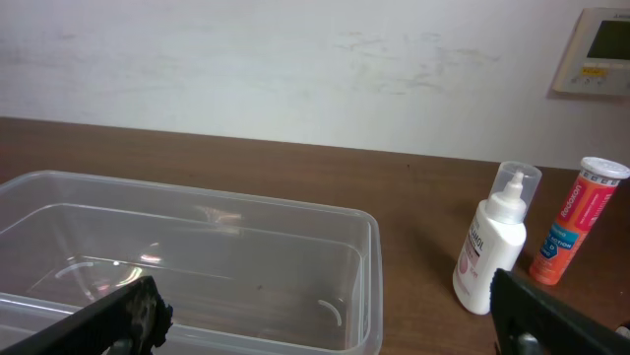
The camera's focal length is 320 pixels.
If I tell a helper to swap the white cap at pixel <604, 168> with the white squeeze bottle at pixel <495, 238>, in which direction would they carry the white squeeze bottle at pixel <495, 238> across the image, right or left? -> Right
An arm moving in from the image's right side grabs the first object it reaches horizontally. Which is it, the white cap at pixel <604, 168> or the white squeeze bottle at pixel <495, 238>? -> The white cap
